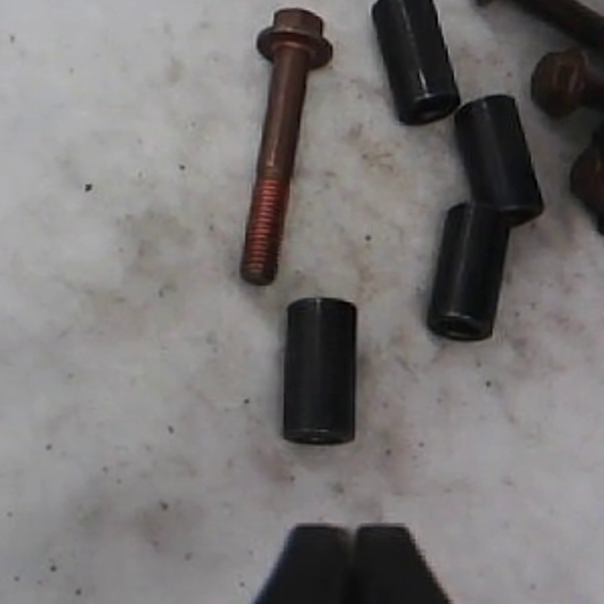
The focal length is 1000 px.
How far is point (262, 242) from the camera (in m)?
0.251
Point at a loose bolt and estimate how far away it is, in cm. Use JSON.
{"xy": [278, 148], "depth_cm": 25.7}
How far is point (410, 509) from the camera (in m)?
0.250
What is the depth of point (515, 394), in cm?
26.8
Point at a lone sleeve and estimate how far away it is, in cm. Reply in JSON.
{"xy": [323, 371], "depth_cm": 23.7}
